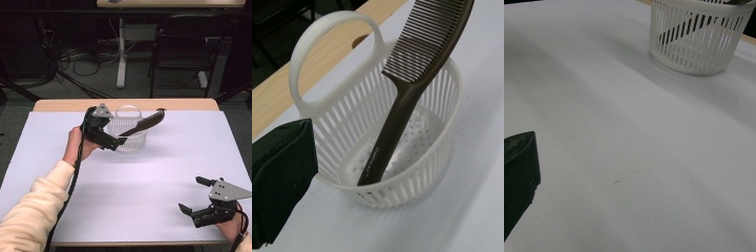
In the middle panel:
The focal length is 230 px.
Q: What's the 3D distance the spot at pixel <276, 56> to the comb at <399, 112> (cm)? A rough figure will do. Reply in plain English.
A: Around 142 cm, point to point.
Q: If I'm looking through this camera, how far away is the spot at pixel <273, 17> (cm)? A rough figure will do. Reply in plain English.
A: 93 cm, roughly.
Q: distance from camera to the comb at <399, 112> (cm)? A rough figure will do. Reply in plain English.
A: Looks like 19 cm.
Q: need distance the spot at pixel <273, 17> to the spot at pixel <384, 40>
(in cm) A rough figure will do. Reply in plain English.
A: Just about 75 cm.
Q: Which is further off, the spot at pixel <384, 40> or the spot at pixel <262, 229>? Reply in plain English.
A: It would be the spot at pixel <384, 40>.
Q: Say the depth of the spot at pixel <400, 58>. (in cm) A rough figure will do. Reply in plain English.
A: It's roughly 20 cm from the lens.
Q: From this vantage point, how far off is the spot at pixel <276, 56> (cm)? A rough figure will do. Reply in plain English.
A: Roughly 142 cm from the viewpoint.
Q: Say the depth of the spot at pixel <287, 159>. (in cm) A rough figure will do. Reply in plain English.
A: About 8 cm.
